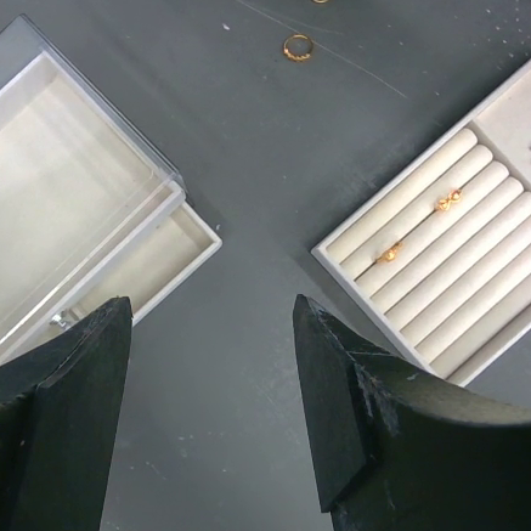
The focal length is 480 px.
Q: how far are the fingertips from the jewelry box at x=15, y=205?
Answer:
About 224 mm from the jewelry box at x=15, y=205.
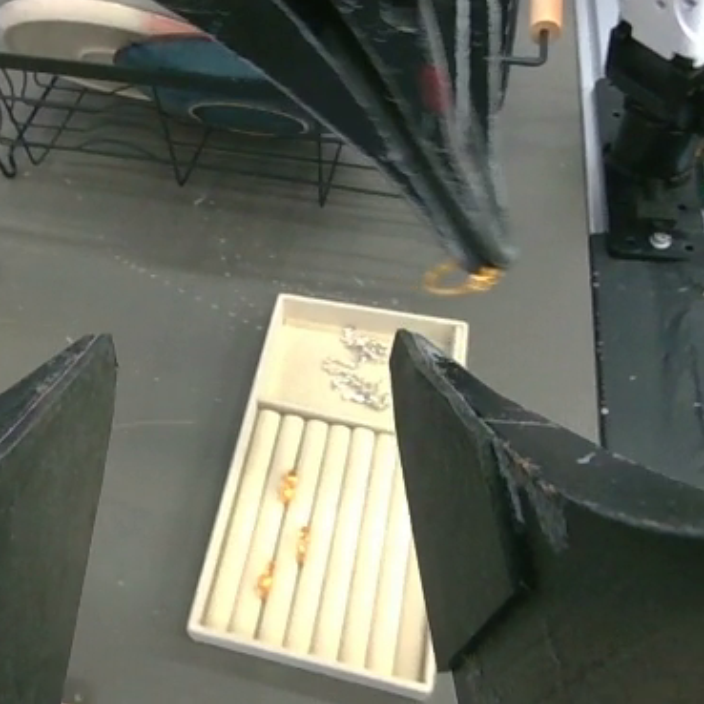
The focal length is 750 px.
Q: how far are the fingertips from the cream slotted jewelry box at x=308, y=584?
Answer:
About 327 mm from the cream slotted jewelry box.
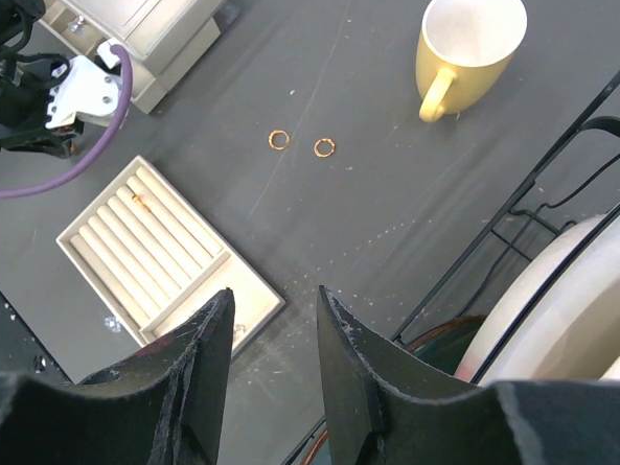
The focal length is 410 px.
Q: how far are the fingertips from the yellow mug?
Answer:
About 352 mm from the yellow mug.
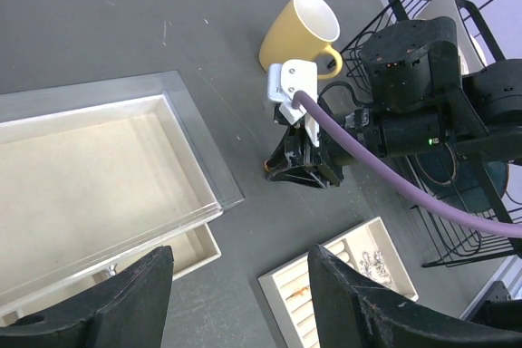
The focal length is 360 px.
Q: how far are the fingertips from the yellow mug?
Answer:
About 404 mm from the yellow mug.
